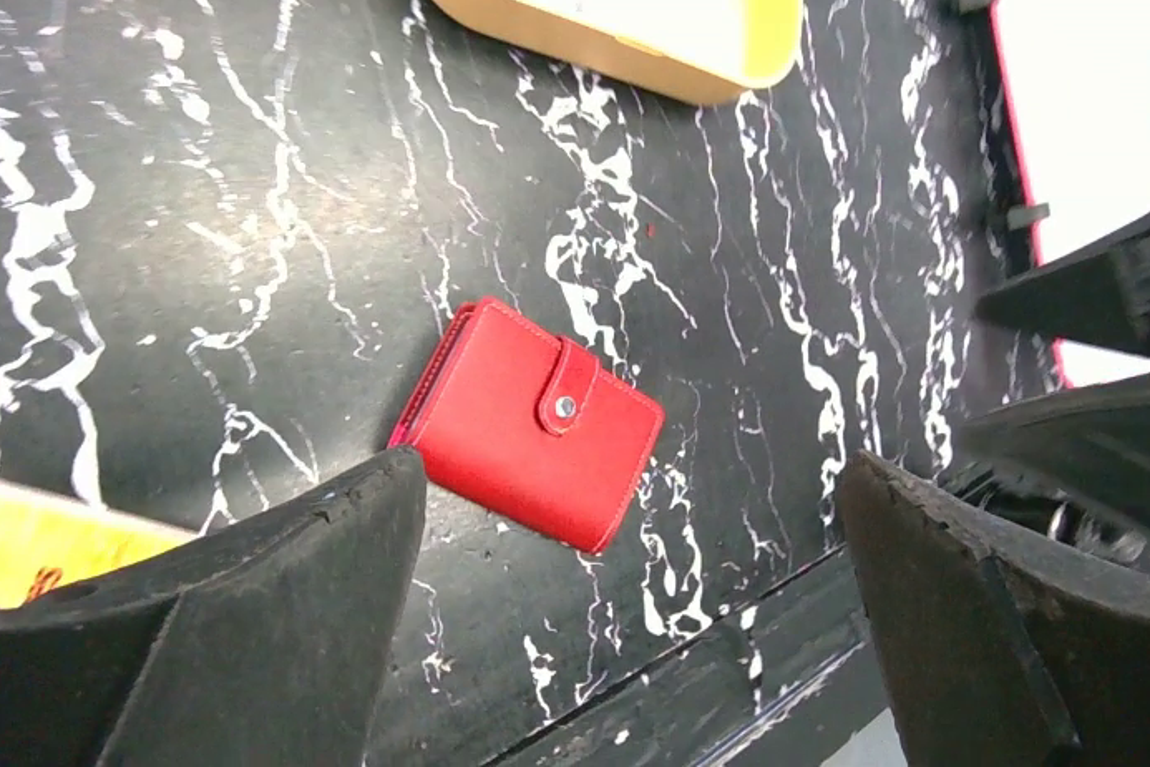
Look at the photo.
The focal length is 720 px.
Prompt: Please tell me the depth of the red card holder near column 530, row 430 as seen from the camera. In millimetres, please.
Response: 297 mm

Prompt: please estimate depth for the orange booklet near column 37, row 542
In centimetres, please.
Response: 20.9 cm

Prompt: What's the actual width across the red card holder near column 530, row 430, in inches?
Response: 4.1 in

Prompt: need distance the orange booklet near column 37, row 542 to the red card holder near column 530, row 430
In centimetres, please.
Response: 16.1 cm

